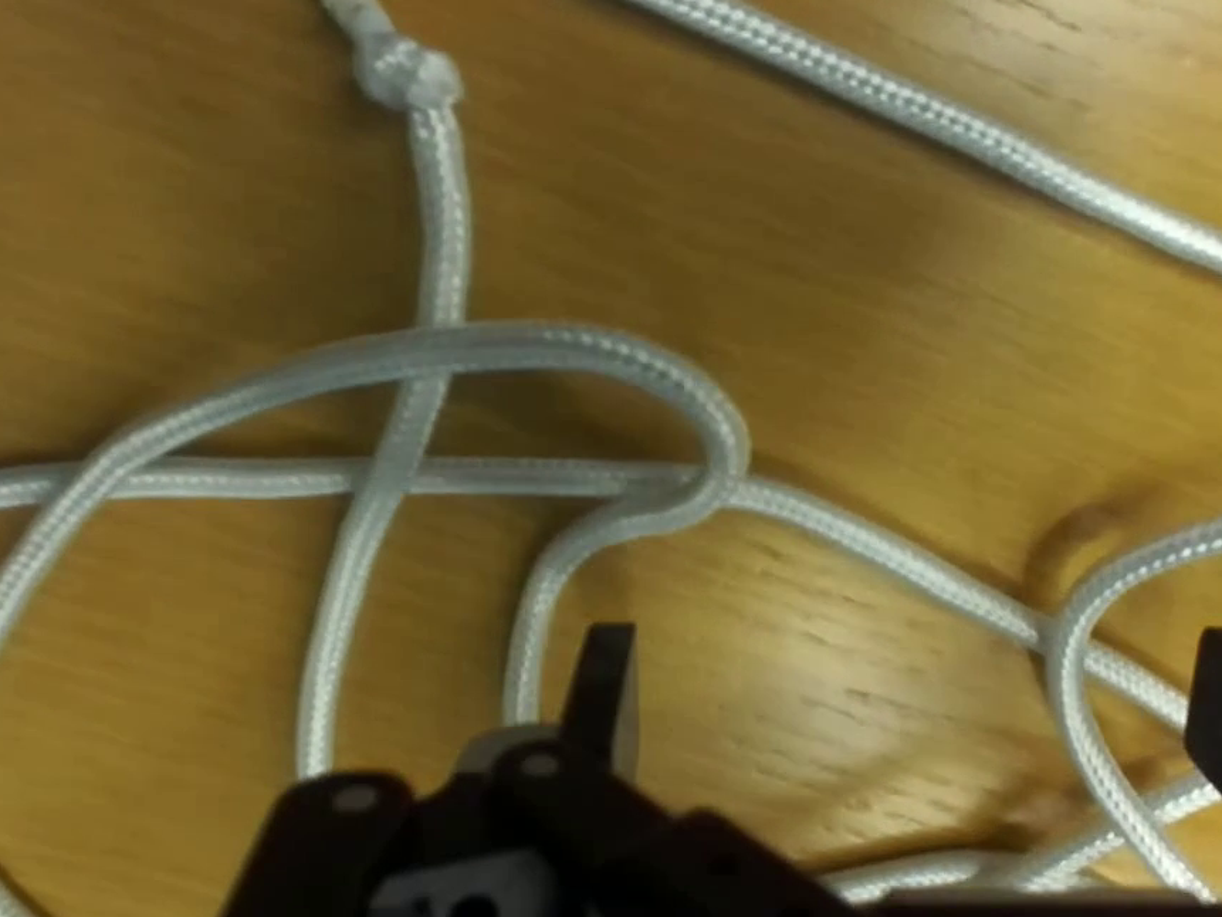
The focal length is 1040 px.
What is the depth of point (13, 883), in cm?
19.4
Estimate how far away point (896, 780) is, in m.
0.19
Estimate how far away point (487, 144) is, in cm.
15.2
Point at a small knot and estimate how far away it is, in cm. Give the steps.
Pixel: (406, 73)
Edges: (356, 55), (457, 97)
Size in pixels = √((457 − 356)² + (97 − 55)²) = 109 px
Physical size ≈ 1.5 cm
Distance = focal length × physical size / size in pixels = 1040 × 1.5 / 109 = 14.3 cm
